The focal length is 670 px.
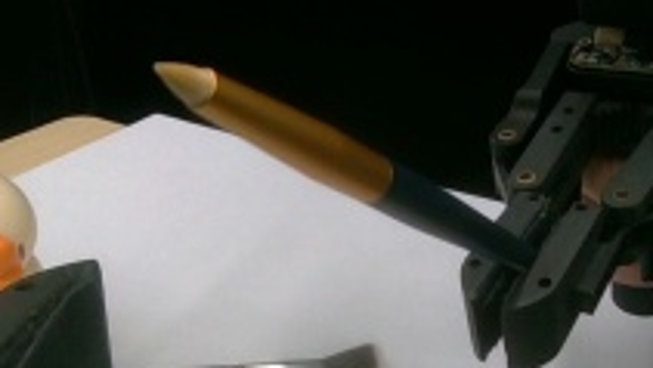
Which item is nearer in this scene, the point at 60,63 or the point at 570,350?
the point at 570,350

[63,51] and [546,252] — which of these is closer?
[546,252]

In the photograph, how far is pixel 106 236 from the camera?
1.436 ft

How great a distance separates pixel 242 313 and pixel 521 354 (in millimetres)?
242

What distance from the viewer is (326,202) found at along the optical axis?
500 millimetres

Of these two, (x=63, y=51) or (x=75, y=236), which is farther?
(x=63, y=51)

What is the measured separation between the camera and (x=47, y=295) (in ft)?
0.27

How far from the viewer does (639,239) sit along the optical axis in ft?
0.55

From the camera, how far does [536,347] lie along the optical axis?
0.493 ft

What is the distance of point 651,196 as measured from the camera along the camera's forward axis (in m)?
0.17

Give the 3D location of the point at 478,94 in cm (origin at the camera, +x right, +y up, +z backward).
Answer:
(21.2, 12.3, -95.1)

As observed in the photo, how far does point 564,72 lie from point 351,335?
7.74 inches

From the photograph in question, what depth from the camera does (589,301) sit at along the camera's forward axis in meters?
0.16

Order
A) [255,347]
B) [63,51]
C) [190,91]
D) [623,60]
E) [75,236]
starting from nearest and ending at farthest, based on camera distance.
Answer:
[190,91], [623,60], [255,347], [75,236], [63,51]

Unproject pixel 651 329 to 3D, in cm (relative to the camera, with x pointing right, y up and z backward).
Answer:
(19.0, -8.5, -38.3)

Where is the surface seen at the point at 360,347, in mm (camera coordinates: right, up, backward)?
(17, -82, -327)

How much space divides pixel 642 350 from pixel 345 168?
337 millimetres

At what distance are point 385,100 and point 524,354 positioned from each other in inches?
35.32

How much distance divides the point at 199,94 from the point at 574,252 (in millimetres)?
110

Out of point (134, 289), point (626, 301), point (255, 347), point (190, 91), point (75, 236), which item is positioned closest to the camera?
point (190, 91)

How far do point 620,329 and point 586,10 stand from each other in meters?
0.23

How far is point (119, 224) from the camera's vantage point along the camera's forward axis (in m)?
0.45

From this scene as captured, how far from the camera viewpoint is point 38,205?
46.8 cm
